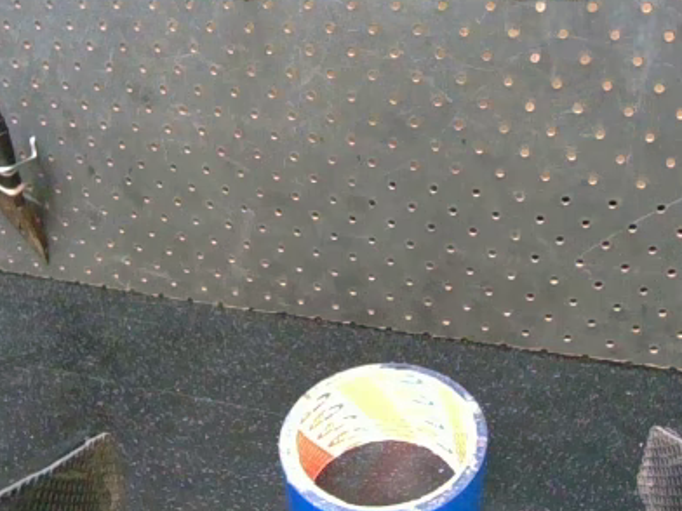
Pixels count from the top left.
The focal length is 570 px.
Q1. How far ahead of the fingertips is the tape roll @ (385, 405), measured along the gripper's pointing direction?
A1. about 5.8 inches

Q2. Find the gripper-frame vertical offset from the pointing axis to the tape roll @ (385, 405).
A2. 4.9 inches down

